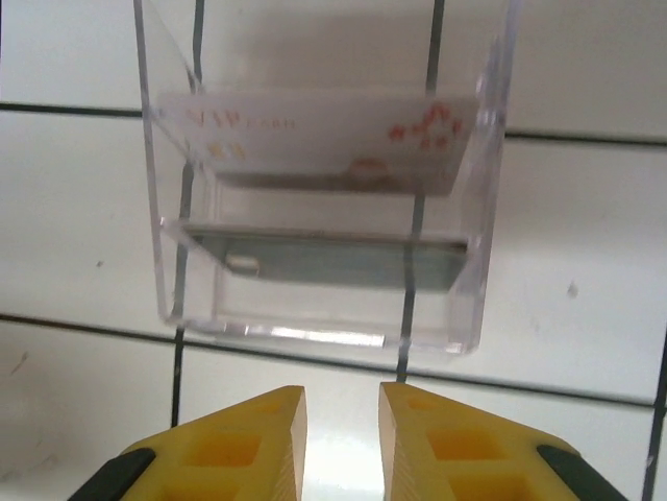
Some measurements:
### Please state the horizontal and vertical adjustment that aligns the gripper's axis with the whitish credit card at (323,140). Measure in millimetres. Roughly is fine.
Left 5 millimeters, up 48 millimeters

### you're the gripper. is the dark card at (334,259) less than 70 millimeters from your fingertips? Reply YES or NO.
YES

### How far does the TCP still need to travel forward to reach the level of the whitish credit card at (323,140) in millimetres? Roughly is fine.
Approx. 55 millimeters

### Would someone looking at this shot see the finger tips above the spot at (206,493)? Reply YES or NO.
YES

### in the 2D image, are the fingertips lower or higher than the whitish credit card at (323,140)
Lower

